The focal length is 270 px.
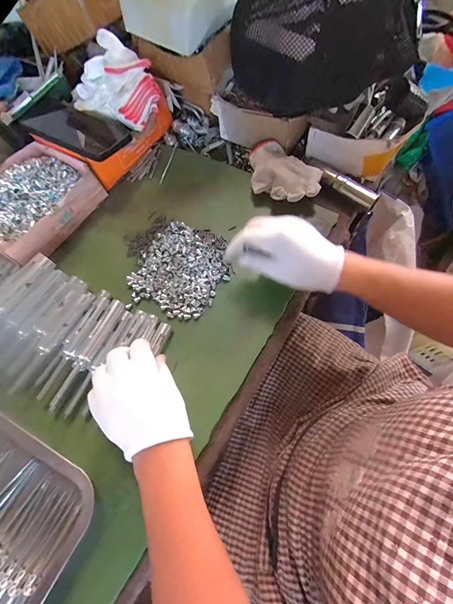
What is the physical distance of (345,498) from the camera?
0.229m

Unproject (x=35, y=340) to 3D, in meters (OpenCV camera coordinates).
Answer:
(-0.237, 0.050, 0.351)

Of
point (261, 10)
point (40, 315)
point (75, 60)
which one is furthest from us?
point (75, 60)

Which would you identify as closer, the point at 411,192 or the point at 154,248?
the point at 154,248

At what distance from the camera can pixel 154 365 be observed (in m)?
0.297

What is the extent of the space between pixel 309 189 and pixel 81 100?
0.424 meters

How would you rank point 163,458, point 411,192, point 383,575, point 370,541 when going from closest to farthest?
point 383,575 → point 370,541 → point 163,458 → point 411,192

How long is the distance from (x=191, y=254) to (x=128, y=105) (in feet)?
0.808

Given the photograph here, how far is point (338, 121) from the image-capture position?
41.3 cm

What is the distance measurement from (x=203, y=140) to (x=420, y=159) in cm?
63.6

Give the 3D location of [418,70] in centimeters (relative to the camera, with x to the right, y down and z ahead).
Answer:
(29.4, -34.9, 42.3)

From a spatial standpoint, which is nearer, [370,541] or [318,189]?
[370,541]

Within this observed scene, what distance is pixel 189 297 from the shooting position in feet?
1.244

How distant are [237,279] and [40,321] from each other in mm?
260

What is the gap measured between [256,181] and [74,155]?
0.276 meters

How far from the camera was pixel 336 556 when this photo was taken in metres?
0.193

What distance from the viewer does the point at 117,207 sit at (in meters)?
0.479

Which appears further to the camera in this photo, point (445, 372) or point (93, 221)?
point (93, 221)

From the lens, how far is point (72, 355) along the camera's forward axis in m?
0.347

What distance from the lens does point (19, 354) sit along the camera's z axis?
343mm

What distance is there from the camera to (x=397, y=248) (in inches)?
22.25

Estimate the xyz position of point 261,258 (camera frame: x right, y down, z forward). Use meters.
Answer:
(0.042, -0.048, 0.313)

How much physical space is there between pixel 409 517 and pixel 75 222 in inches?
21.06
